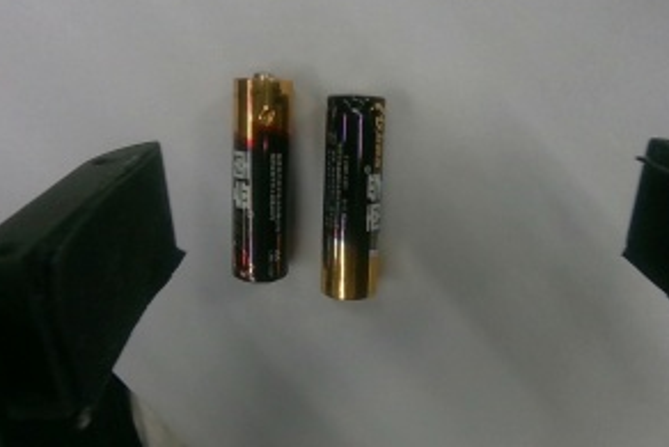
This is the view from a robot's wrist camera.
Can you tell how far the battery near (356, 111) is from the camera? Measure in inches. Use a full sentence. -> The depth of the battery near (356, 111) is 4.5 inches.
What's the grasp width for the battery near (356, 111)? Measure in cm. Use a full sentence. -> The battery near (356, 111) is approximately 1.4 centimeters in width.
